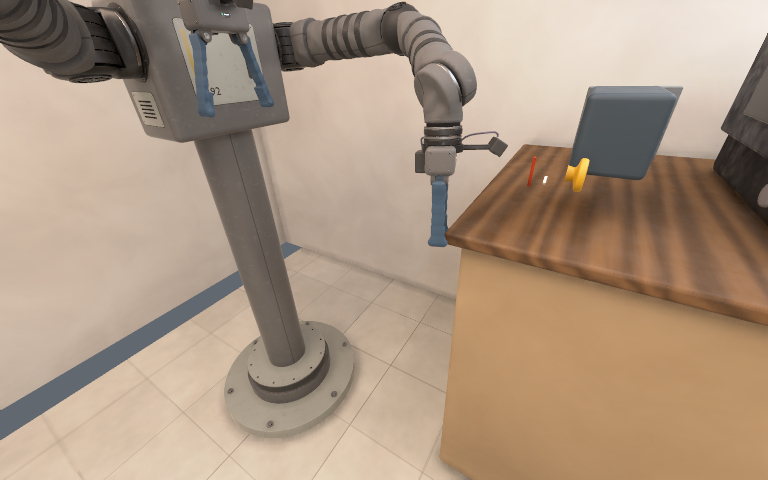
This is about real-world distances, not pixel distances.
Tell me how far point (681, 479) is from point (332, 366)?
42.41 inches

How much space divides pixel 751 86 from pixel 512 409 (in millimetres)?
851

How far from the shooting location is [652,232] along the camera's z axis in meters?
0.53

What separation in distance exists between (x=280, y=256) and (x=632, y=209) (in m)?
0.95

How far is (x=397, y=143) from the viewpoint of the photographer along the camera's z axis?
1453mm

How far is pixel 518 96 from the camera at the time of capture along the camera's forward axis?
110.5 cm

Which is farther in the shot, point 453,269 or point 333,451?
point 453,269

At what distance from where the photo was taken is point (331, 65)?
145.4cm

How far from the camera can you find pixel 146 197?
4.888ft

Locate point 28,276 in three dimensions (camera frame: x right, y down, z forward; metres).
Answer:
(-1.429, 0.147, 1.211)

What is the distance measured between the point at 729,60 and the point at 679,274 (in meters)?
0.83

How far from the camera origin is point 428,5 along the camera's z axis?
44.38 inches

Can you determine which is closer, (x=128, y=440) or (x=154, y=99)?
(x=154, y=99)

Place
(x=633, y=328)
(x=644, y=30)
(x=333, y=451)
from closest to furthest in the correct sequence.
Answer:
(x=633, y=328), (x=644, y=30), (x=333, y=451)

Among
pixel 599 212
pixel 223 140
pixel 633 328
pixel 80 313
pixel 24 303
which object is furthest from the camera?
pixel 80 313

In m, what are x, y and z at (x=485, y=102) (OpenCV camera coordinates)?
(0.395, -0.535, 1.171)

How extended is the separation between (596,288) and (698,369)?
0.19 metres

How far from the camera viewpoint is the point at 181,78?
62.6 cm

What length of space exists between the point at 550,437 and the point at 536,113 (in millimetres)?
1017

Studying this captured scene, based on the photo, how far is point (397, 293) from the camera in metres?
1.77

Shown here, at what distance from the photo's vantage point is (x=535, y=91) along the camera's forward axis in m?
1.07

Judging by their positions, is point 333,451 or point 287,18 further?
point 287,18

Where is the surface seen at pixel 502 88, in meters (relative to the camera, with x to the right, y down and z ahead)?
(0.441, -0.563, 1.120)
